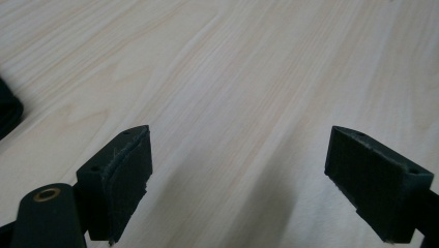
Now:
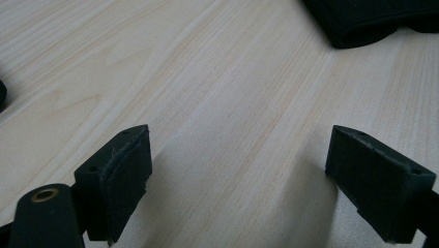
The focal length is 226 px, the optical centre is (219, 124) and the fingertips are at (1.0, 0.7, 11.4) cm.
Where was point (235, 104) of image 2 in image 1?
[230, 121]
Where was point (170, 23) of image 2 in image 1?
[171, 40]
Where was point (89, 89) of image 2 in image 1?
[98, 104]
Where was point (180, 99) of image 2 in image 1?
[181, 116]
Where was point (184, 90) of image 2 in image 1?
[185, 107]
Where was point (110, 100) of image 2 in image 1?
[118, 116]
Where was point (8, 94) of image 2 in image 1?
[24, 108]
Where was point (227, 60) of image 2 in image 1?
[223, 78]
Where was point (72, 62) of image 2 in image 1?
[81, 77]
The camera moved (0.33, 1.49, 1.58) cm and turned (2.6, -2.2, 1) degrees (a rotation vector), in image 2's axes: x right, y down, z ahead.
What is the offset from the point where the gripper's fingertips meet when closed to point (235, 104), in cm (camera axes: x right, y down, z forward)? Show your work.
Match in image 1: (230, 121)
Lens distortion: small
Corrected for the turn = (230, 121) rotated by (-2.6, 2.2, -1) degrees = (239, 131)
Shift in y = 131 - 104 = 27 px
Pixels from centre = 131 - 124 = 7 px
Depth = (focal length · move down - pixels from centre · move ahead) / shift = (226 · 1.49 - 7 · 1.58) / 27 = (336.74 - 11.06) / 27 = 325.68 / 27 = 12.1 cm
Right of the camera = (x - centre x) · depth / focal length = (235 - 219) · 12.1 / 226 = 0.9 cm
Down from the camera = (y - centre y) · depth / focal length = (104 - 124) · 12.1 / 226 = -1.1 cm
Offset = (right, down, depth) - fingertips = (0.9, -1.1, 12.1) - (1.0, 0.7, 11.4) = (-0.1, -1.8, 0.7) cm
Between the fingers? maybe
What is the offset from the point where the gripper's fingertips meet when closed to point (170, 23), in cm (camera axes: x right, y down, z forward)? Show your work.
Match in image 1: (171, 40)
Lens distortion: small
Corrected for the turn = (171, 40) rotated by (-2.6, 2.2, -1) degrees = (179, 53)
Shift in y = 53 - 23 = 30 px
Pixels from centre = 53 - 124 = -71 px
Depth = (focal length · move down - pixels from centre · move ahead) / shift = (226 · 1.49 - (-71) · 1.58) / 30 = (336.74 - (-112.18)) / 30 = 448.92 / 30 = 15.0 cm
Right of the camera = (x - centre x) · depth / focal length = (170 - 219) · 15.0 / 226 = -3.3 cm
Down from the camera = (y - centre y) · depth / focal length = (23 - 124) · 15.0 / 226 = -6.7 cm
Offset = (right, down, depth) - fingertips = (-3.3, -6.7, 15.0) - (1.0, 0.7, 11.4) = (-4.3, -7.4, 3.6) cm
Between the fingers? no
